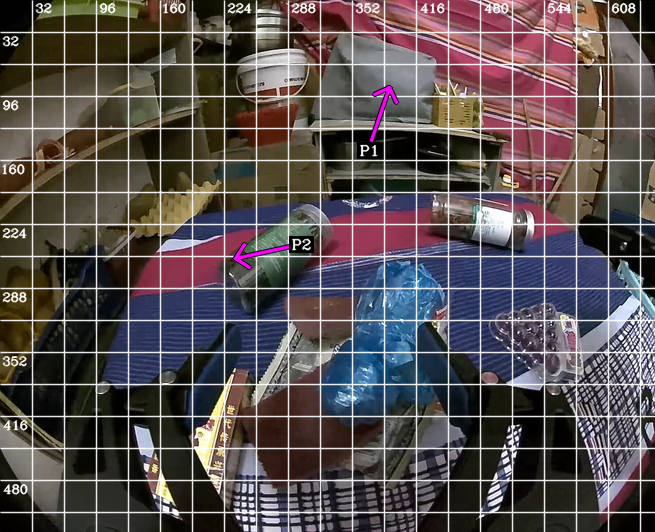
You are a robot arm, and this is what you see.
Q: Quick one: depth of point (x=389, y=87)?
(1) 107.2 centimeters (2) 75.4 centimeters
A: (2) 75.4 centimeters
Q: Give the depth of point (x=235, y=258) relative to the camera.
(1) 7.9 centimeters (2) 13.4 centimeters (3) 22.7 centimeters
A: (3) 22.7 centimeters
